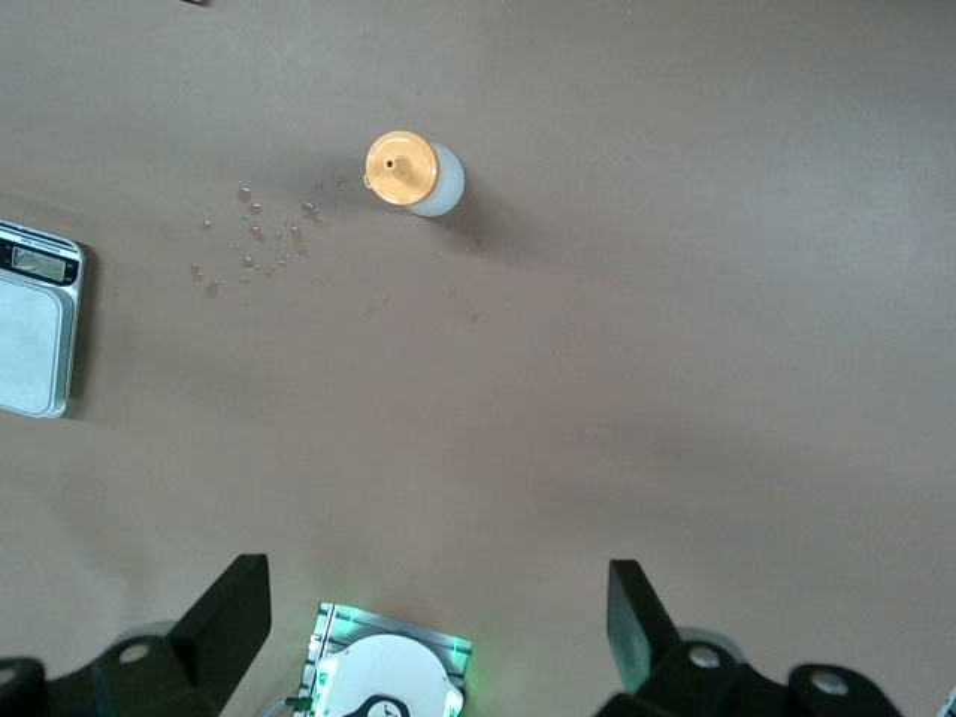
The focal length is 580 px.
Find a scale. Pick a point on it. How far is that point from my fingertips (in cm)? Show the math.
Where the fingertips would meet: pixel (443, 571), depth ≈ 16.4 cm
Scale: pixel (41, 265), depth ≈ 60.0 cm
Forward = object depth − fingertip depth = 60.0 − 16.4 = 43.6 cm
Right of the fingertips ≈ -45.1 cm
Down from the fingertips ≈ -16.0 cm
Distance = √(forward² + right² + down²) = √(43.6² + (-45.1)² + (-16.0)²) = 64.7 cm
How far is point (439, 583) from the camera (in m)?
0.697
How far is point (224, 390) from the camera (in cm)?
64.9
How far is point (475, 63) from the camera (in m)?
0.556
